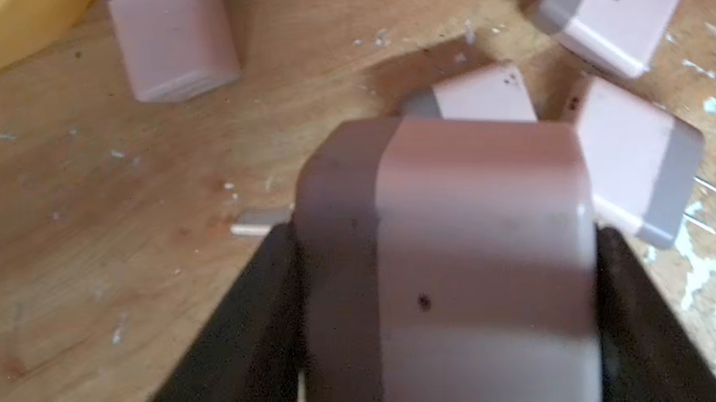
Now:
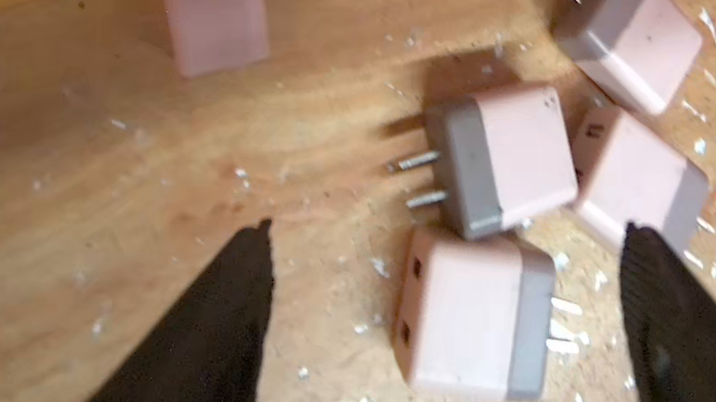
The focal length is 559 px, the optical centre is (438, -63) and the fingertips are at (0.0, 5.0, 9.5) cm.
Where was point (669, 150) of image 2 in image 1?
[653, 112]
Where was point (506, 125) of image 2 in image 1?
[465, 110]
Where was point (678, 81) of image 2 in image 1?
[657, 39]
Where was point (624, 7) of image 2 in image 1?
out of view
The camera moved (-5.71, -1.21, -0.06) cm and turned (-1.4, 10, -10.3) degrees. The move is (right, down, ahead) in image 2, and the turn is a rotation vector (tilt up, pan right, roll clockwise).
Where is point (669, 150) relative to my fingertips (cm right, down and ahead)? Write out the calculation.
In image 1: (653, 112)
Lens distortion: small
Without the rotation = (653, 112) rotated by (1.4, -10, 10.3) degrees = (515, 115)
Shift in x = 515 - 669 = -154 px
Pixels from centre = 515 - 438 = 77 px
Depth = (focal length * move right - pixels from centre * move ahead) / shift = (559 * (-5.71) - 77 * (-0.06)) / (-154) = (-3191.89 - (-4.62)) / (-154) = -3187.27 / (-154) = 20.7 cm
Right of the camera ~ 8.6 cm
Down from the camera ~ 7.4 cm
Offset = (right, down, depth) - fingertips = (8.6, 7.4, 20.7) - (0.0, 5.0, 9.5) = (8.6, 2.4, 11.2) cm
If I closed now, would that point be between the fingertips? no
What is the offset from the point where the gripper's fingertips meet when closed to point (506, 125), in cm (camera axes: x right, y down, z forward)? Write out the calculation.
In image 1: (465, 110)
Lens distortion: small
Without the rotation = (465, 110) rotated by (1.4, -10, 10.3) degrees = (337, 90)
Shift in x = 337 - 506 = -169 px
Pixels from centre = 337 - 438 = -101 px
Depth = (focal length * move right - pixels from centre * move ahead) / shift = (559 * (-5.71) - (-101) * (-0.06)) / (-169) = (-3191.89 - 6.06) / (-169) = -3197.95 / (-169) = 18.9 cm
Right of the camera ~ 2.3 cm
Down from the camera ~ 6.0 cm
Offset = (right, down, depth) - fingertips = (2.3, 6.0, 18.9) - (0.0, 5.0, 9.5) = (2.3, 1.0, 9.4) cm
If I closed now, would that point be between the fingertips? no
